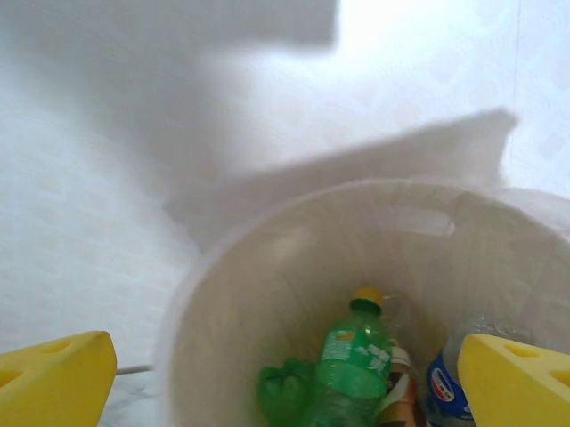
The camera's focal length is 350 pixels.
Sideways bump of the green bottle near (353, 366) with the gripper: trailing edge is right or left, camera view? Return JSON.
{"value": "left"}

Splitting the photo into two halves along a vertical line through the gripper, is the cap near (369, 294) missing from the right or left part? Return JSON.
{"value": "left"}

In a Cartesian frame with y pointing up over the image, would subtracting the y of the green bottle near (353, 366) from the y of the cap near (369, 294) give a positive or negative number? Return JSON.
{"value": "positive"}

